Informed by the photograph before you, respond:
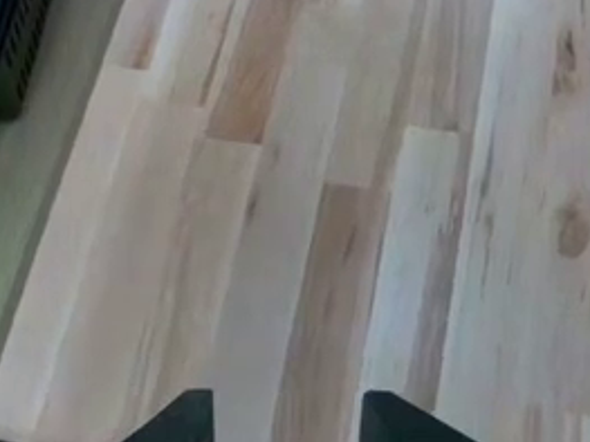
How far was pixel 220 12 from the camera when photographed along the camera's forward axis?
0.535 m

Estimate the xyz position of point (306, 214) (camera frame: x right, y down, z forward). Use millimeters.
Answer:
(6, -3, 468)

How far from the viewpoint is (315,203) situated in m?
0.471

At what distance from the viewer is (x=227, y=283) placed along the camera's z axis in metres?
0.448

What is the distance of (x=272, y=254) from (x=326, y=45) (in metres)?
0.159

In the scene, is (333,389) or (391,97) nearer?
(333,389)

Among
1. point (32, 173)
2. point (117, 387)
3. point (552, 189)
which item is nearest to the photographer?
point (32, 173)

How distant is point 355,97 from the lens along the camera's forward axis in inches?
19.81

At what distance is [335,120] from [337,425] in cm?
20.2

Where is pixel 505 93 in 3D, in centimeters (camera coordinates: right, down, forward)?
(13.7, -8.2, 50.3)

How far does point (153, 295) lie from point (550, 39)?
1.042 ft

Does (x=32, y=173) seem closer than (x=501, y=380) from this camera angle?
Yes

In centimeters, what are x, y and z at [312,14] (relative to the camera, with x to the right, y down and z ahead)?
(1.1, -14.3, 53.3)

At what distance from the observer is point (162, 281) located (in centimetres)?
44.9

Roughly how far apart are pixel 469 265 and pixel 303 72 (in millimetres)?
174

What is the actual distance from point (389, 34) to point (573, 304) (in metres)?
0.220

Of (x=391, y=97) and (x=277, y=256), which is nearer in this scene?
(x=277, y=256)

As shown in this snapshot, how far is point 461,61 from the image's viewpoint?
0.514 metres

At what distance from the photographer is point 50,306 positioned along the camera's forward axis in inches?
17.40

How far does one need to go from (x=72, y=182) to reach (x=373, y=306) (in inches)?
8.37

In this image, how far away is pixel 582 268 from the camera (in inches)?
17.76

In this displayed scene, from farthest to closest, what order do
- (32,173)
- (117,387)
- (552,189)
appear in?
(552,189) > (117,387) > (32,173)

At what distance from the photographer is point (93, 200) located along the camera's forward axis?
0.473m
